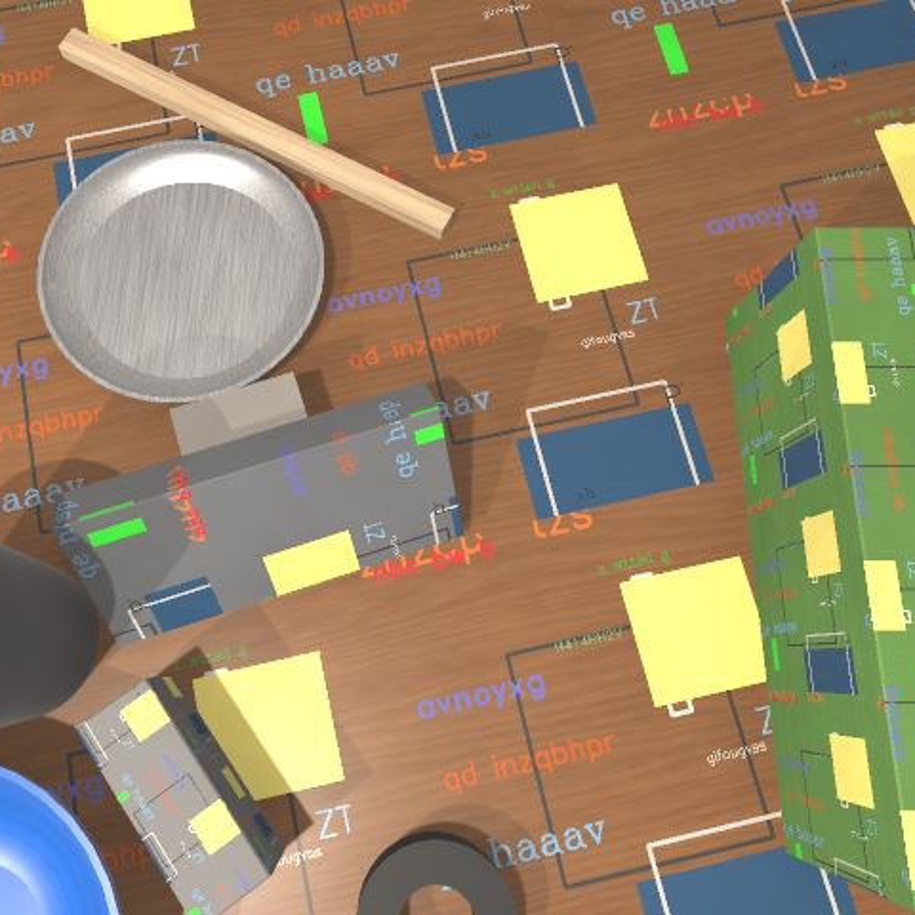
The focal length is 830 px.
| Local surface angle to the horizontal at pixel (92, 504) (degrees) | 40 |
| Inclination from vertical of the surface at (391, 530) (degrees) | 40 |
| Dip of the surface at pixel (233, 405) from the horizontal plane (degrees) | 0 |
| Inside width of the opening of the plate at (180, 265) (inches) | 5.4 |
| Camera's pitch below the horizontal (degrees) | 75 |
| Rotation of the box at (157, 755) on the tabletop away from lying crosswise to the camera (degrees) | 53 |
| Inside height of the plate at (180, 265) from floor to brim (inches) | 0.5 |
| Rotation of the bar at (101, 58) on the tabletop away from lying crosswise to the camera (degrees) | 27 |
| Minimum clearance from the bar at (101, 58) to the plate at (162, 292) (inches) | 0.5 |
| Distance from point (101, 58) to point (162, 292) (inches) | 5.6 |
